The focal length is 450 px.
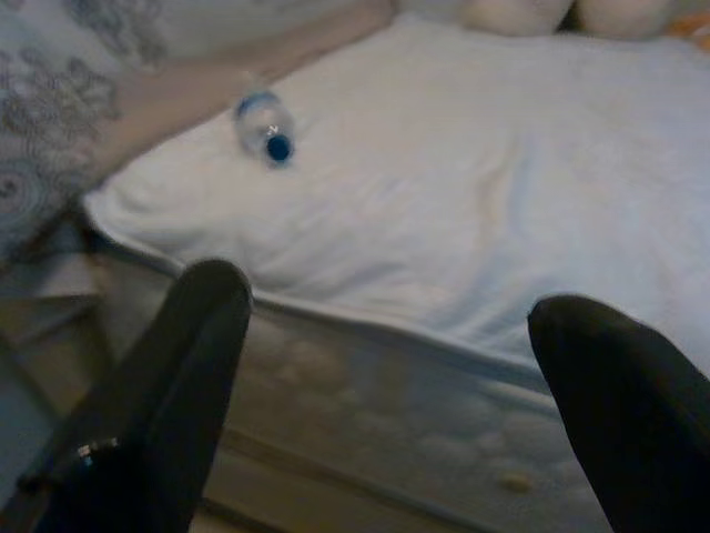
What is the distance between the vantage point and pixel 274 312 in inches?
17.92

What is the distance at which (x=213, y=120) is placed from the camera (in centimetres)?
61.7

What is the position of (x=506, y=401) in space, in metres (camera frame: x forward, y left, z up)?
(0.405, -0.133, -0.121)

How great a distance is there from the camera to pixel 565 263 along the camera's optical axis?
40.6 centimetres

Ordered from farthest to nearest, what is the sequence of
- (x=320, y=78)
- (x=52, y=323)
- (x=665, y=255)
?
(x=320, y=78) > (x=52, y=323) > (x=665, y=255)

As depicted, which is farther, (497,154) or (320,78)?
(320,78)

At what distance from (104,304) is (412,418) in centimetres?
40.3

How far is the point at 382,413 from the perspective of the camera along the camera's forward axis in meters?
0.465

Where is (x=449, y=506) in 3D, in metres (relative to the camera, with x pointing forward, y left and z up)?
(0.516, -0.104, -0.275)

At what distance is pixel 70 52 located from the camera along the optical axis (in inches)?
19.20

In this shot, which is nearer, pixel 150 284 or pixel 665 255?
pixel 665 255

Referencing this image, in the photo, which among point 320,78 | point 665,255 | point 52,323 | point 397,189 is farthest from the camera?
point 320,78

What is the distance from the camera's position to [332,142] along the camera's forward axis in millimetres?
578

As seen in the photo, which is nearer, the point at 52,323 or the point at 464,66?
the point at 52,323

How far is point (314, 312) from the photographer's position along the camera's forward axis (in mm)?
426

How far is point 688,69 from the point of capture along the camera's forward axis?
0.962m

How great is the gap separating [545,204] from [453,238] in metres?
0.119

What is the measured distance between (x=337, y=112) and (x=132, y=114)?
276 mm

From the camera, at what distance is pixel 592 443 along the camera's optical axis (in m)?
0.082

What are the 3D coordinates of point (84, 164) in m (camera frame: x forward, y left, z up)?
(0.489, 0.298, 0.110)

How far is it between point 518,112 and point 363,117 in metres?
0.248

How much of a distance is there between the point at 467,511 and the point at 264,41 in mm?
820

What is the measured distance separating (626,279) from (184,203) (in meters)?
0.437
